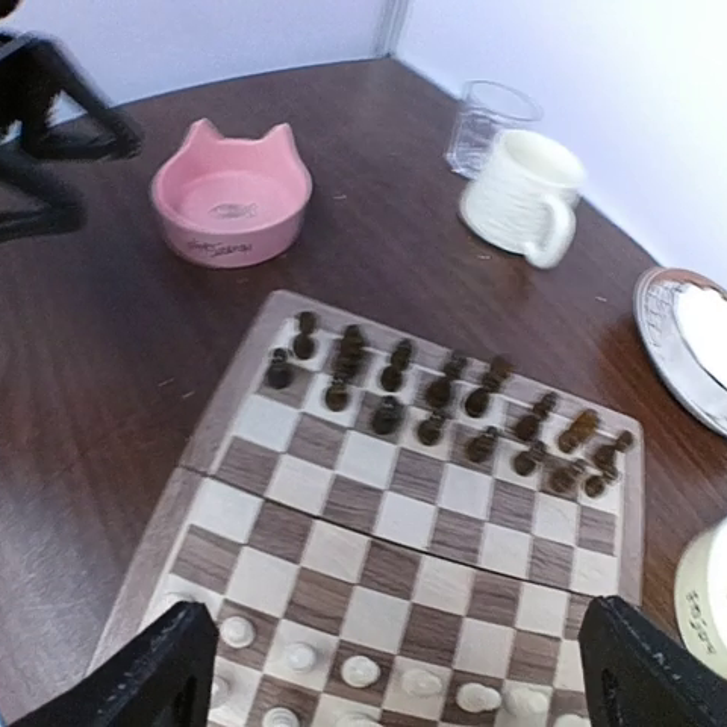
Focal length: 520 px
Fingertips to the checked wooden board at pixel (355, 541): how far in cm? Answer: 18 cm
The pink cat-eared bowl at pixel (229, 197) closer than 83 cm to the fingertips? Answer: yes
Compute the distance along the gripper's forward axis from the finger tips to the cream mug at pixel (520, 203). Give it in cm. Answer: 39 cm
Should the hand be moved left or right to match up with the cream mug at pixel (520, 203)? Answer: right
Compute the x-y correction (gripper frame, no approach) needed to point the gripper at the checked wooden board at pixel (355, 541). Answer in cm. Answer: 2 cm left, then 11 cm down
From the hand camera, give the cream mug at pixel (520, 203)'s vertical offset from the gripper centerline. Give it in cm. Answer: 4 cm up
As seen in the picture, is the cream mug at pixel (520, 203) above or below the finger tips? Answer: above
